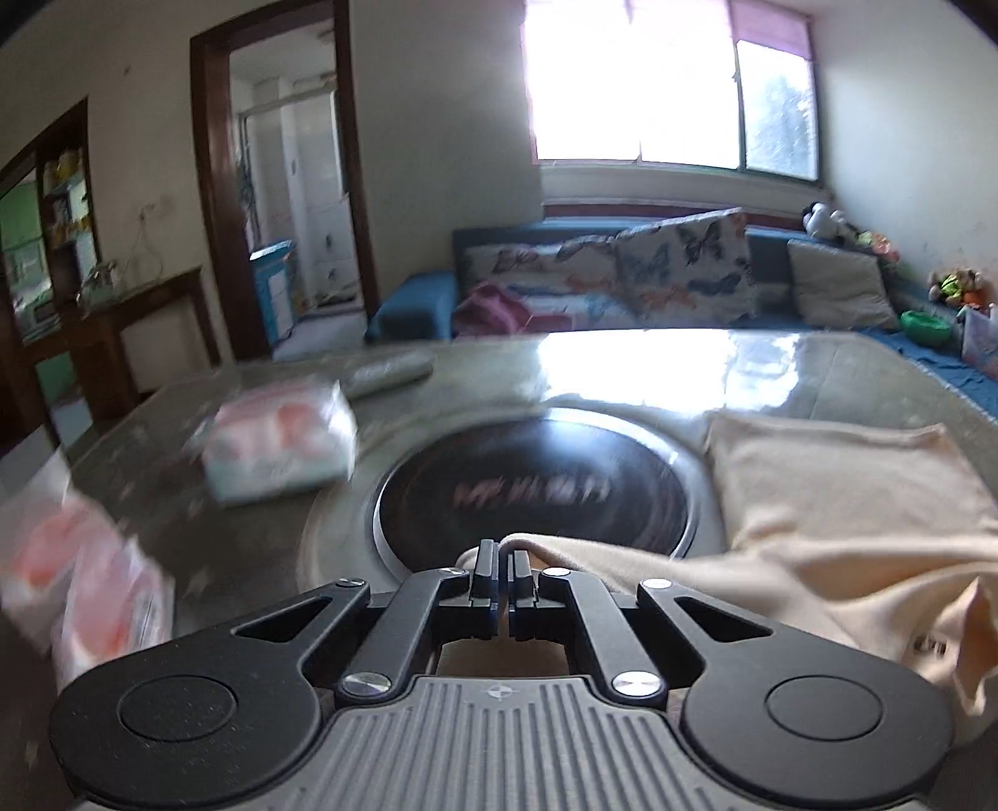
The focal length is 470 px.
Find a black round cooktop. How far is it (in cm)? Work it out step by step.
Pixel: (573, 474)
Edge pixels: (379, 497), (677, 477)
Apparent size = sqrt((677 - 379)**2 + (497 - 477)**2) = 299 px
Real size ~ 22.7 cm
Distance = focal length * real size / apparent size = 470 * 22.7 / 299 = 35.7 cm
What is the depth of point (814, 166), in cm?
221.1
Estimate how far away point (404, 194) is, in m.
1.787
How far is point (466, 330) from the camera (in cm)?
148.7
